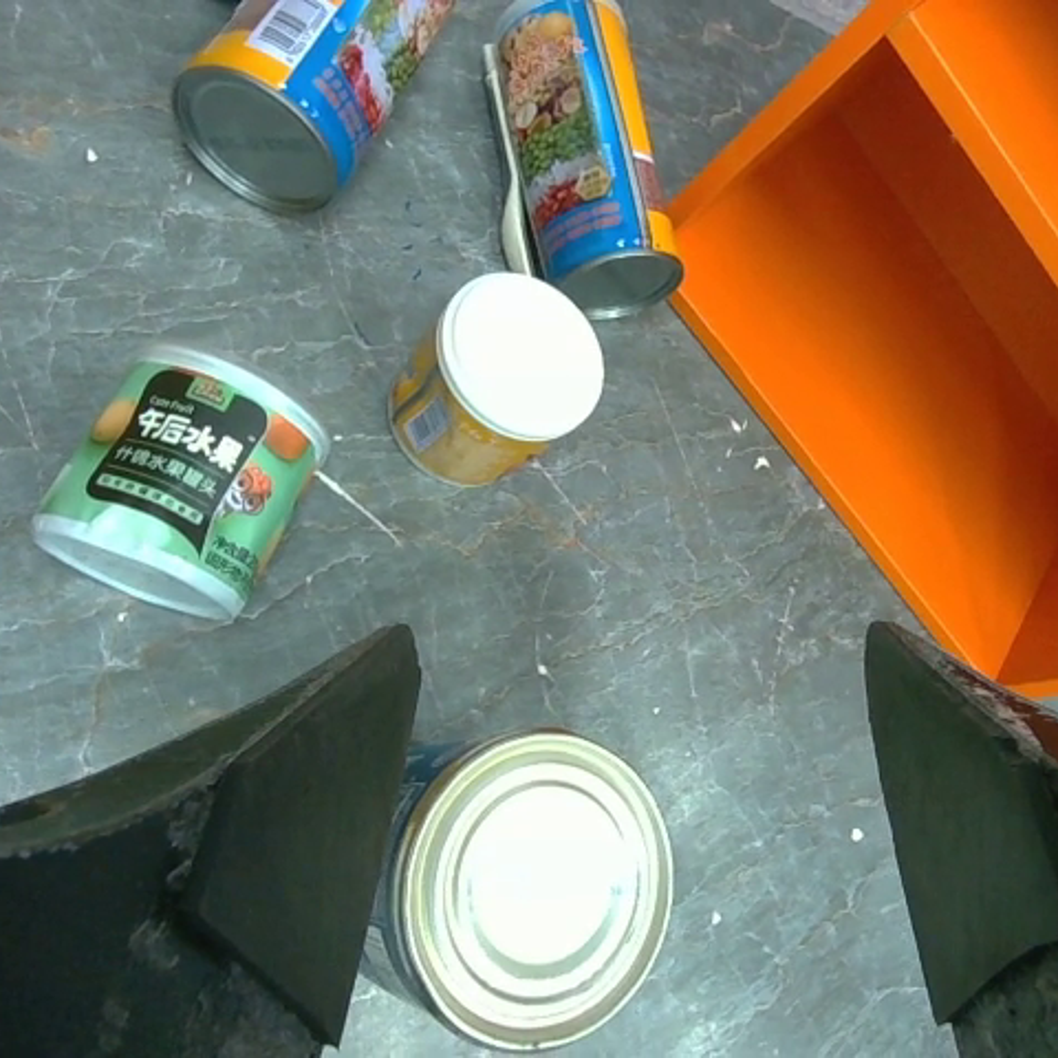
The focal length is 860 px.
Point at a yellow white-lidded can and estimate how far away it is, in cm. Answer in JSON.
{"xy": [508, 375], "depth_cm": 31.8}
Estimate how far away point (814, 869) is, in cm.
42.4
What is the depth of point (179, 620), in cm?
30.2
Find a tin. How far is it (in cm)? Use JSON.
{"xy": [576, 115], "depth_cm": 39.1}
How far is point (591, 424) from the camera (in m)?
0.42
